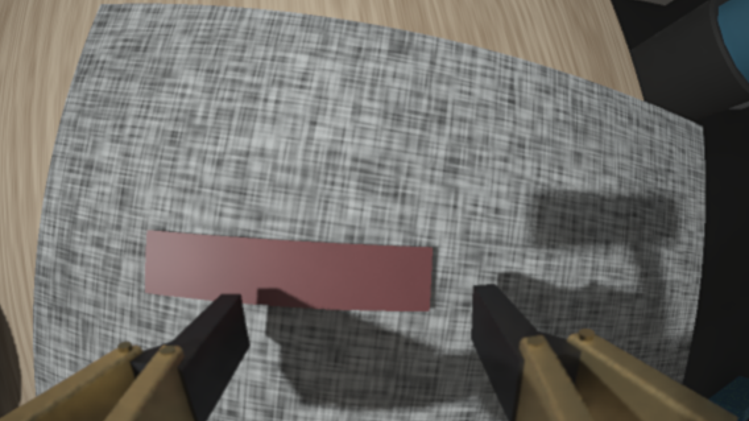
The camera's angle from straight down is 8°.
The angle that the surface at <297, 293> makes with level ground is 0°.
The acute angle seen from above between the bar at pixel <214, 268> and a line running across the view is 3°.
